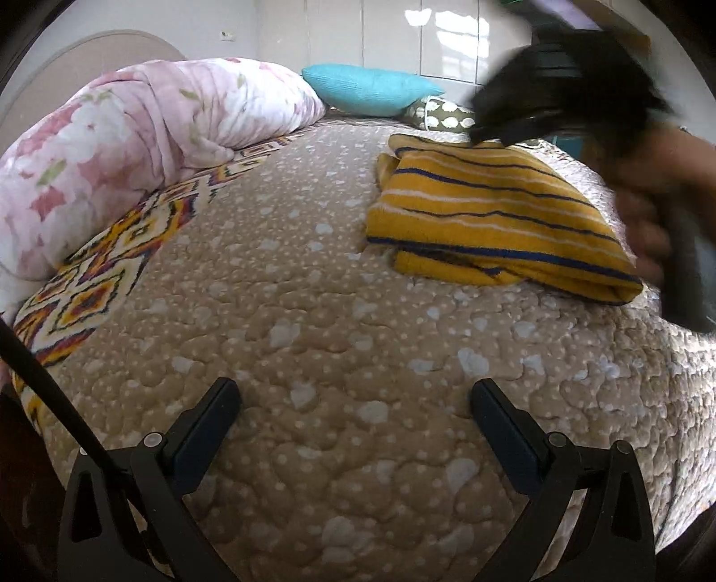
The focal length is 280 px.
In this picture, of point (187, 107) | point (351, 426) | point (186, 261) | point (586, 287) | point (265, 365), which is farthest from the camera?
point (187, 107)

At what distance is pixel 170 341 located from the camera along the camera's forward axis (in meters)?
0.12

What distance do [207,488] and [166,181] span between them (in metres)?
0.49

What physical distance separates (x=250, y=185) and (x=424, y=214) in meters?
0.24

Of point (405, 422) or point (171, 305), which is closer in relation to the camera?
point (405, 422)

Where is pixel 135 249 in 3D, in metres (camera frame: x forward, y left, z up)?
(0.224, 0.242, 0.055)

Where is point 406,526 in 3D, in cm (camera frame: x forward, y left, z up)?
(6.9, -1.7, -7.8)

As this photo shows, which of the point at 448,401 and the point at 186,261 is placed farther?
the point at 186,261

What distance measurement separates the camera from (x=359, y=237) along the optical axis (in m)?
0.21

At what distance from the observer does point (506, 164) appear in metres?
0.21

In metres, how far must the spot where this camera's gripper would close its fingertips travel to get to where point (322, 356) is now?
0.02

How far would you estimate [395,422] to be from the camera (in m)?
0.10

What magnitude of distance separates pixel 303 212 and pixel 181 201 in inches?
7.14

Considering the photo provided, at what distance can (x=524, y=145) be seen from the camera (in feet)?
2.05

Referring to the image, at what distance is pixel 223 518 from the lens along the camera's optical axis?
67mm

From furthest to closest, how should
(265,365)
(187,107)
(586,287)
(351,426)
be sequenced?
(187,107)
(586,287)
(265,365)
(351,426)

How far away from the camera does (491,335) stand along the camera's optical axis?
13.6cm

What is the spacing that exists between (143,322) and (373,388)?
14.3cm

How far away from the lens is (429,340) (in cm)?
13.4

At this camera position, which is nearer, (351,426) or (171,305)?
(351,426)

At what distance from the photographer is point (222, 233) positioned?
0.723 feet

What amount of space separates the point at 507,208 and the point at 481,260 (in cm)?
5.1

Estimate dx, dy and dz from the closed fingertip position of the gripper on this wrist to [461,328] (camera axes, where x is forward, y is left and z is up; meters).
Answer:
(0.010, -0.057, 0.019)

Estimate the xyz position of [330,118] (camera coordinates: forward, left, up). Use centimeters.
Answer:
(86.4, 10.0, 67.5)

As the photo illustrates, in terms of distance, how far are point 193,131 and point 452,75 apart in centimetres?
208.3

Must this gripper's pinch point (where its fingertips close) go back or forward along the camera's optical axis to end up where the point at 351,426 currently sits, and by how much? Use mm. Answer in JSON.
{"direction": "back", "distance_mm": 32}

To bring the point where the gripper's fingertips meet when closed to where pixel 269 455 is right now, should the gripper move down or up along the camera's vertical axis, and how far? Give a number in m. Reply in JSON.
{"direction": "down", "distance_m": 0.023}
